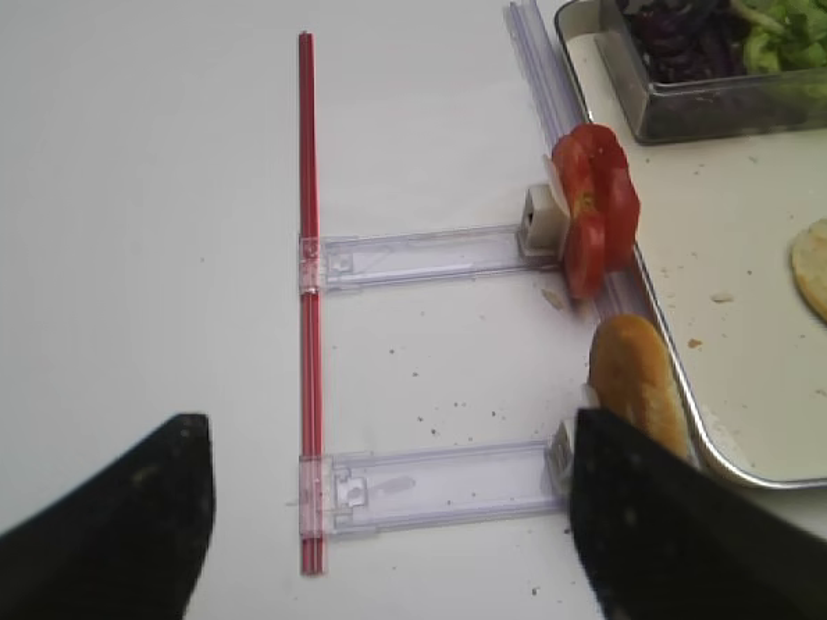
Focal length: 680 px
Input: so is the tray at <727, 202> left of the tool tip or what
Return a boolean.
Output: False
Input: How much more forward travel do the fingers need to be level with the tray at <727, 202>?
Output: Roughly 30.5 centimeters ahead of the tips.
